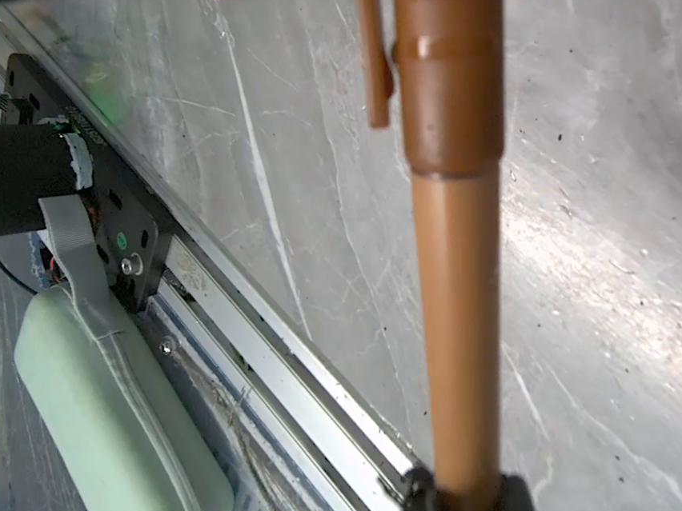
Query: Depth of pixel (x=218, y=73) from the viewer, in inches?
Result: Approximately 11.7 in.
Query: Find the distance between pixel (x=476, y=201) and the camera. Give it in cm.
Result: Approximately 6.5 cm.
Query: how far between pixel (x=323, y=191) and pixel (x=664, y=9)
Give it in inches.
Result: Approximately 6.4 in.
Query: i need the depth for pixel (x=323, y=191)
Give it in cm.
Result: Approximately 26.0 cm.
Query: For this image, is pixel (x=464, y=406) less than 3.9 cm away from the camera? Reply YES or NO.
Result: NO.
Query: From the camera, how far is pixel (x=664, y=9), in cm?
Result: Approximately 14.2 cm.
